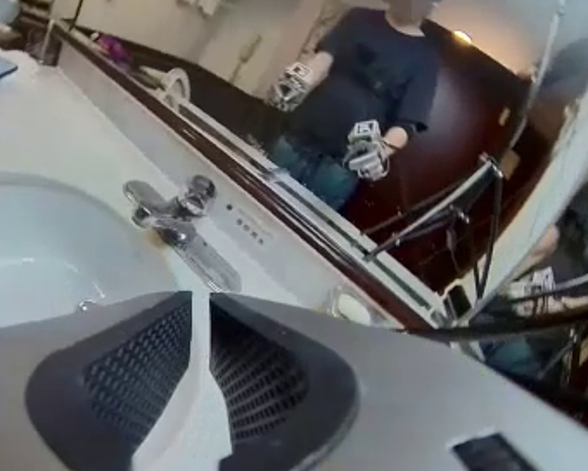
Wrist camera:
I'm checking: the faucet near (170, 208) further than 20 inches from the camera? Reply YES or NO.
NO
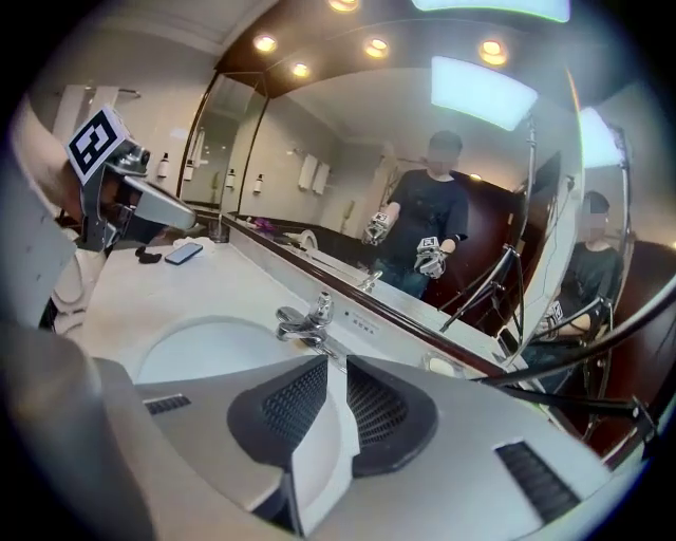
I'm checking: point (196, 335) further than 5 inches from the camera? Reply YES or NO.
YES
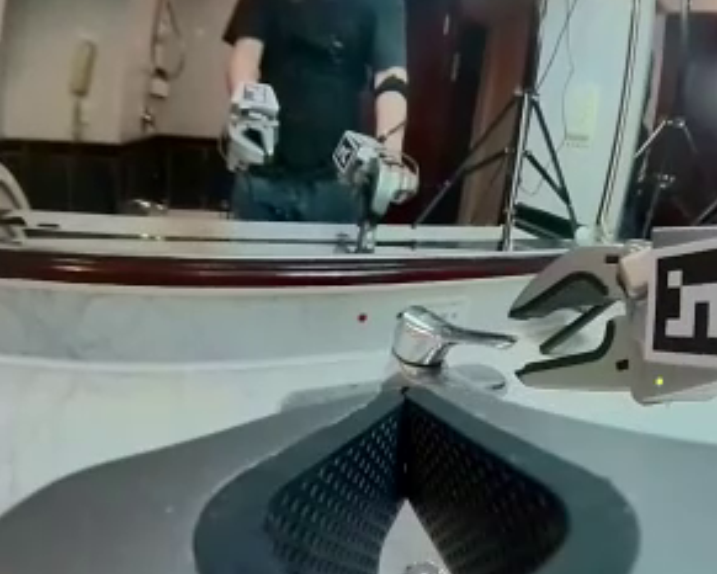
I'm checking: point (326, 40) further than 70 inches from the camera? Reply YES or NO.
NO
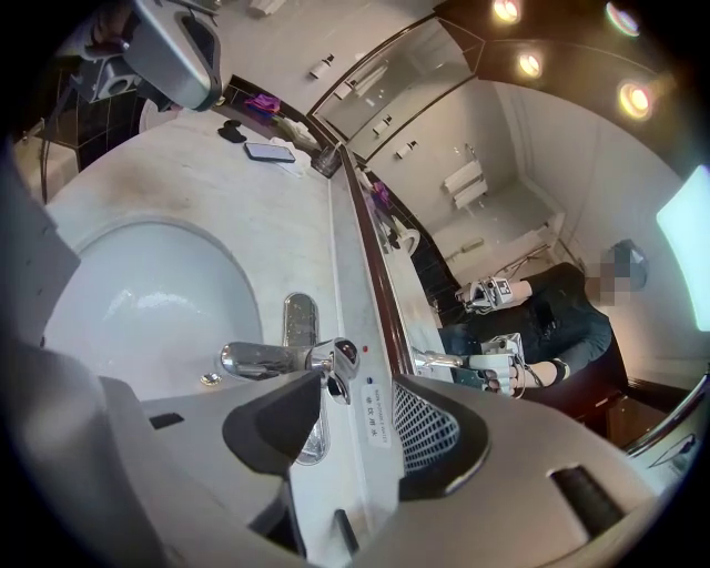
I'm checking: the spout near (249, 357) further than 3 inches from the camera? Reply YES or NO.
YES
